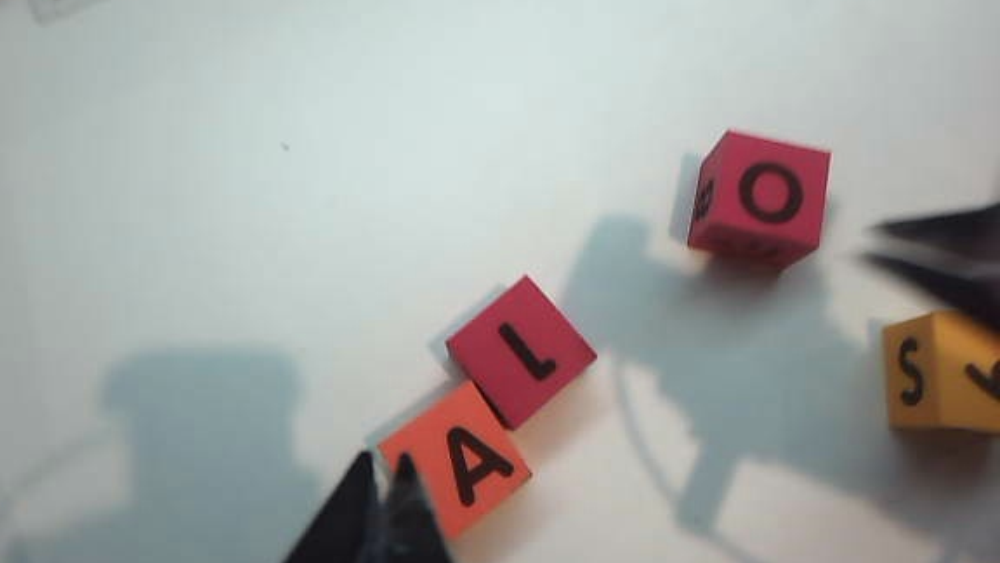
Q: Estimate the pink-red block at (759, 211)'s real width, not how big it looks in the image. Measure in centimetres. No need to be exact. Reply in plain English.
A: It measures about 6 cm.
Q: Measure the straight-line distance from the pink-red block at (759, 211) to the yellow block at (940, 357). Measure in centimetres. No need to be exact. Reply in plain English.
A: Roughly 10 cm.
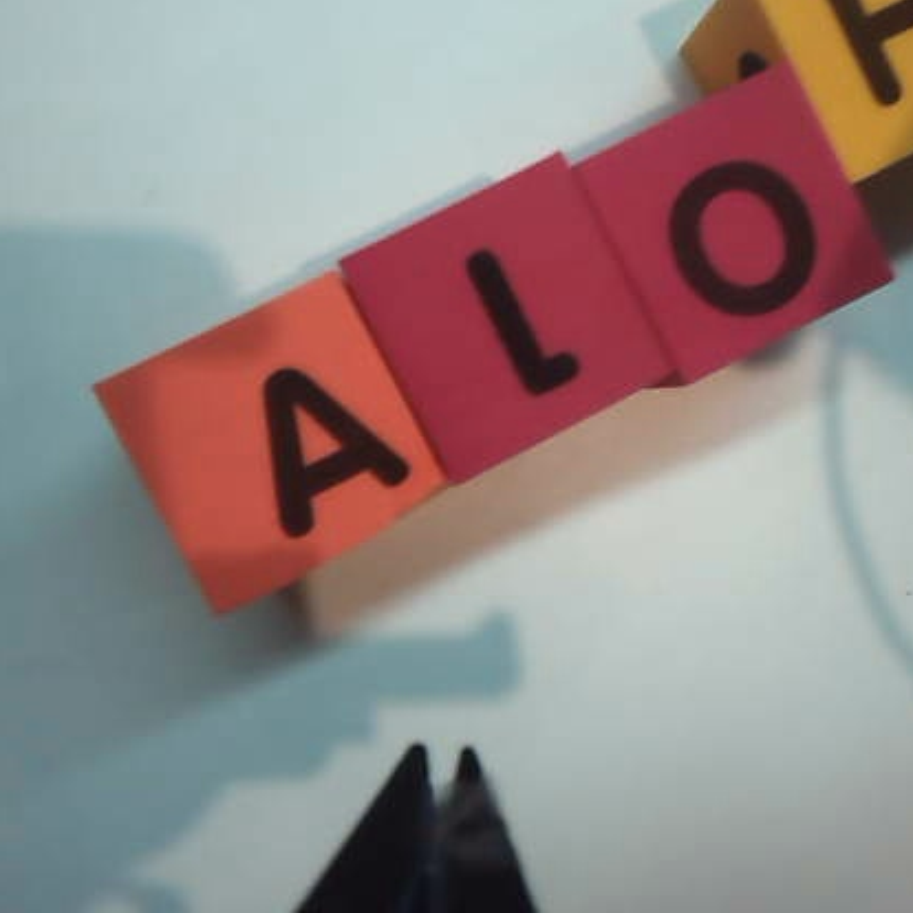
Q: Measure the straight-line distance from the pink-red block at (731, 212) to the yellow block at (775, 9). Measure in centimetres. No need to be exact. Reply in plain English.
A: Roughly 4 cm.
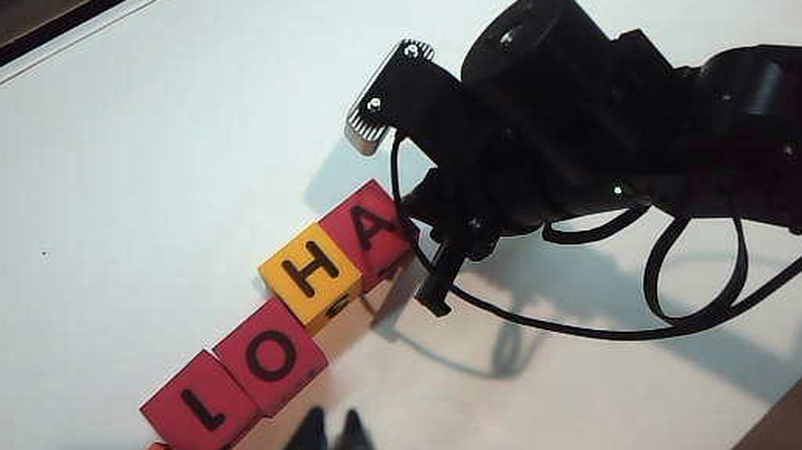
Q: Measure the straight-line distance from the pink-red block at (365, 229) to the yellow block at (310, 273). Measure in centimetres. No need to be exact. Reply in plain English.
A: Roughly 5 cm.
